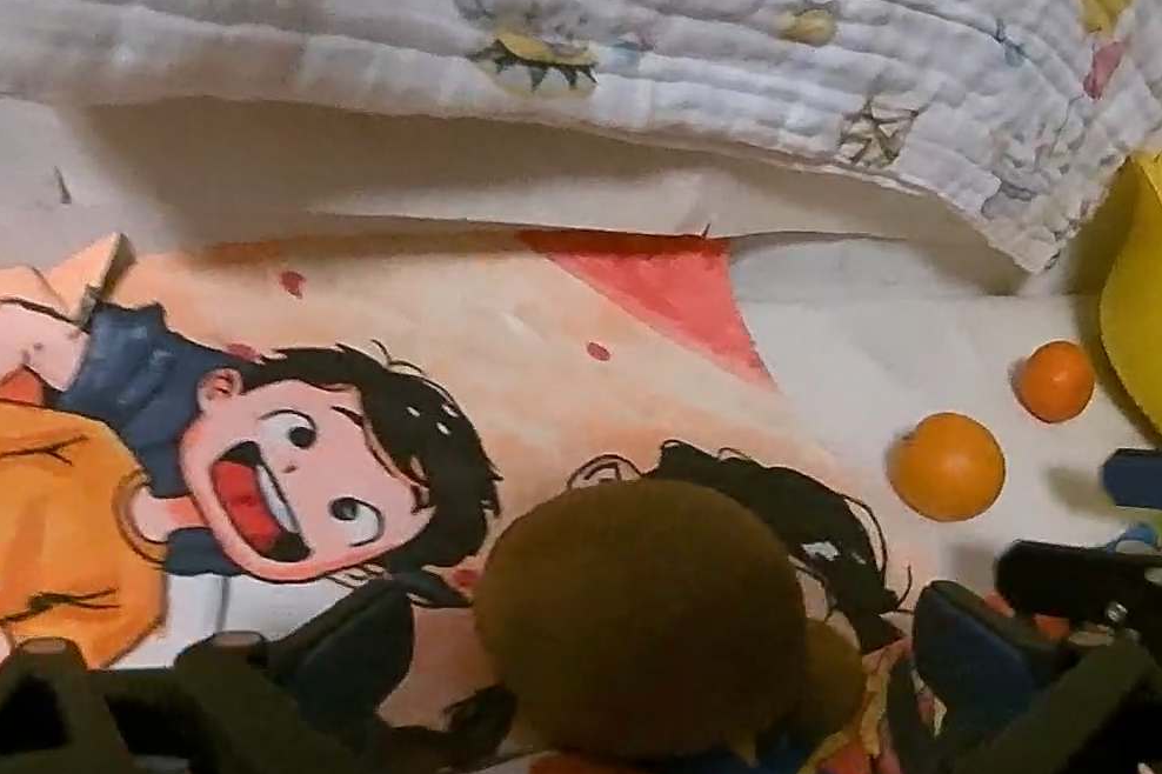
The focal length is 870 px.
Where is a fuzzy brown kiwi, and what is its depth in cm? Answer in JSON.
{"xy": [639, 618], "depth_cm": 15.8}
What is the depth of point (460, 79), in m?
0.183
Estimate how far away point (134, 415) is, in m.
0.188
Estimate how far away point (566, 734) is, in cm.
16.3
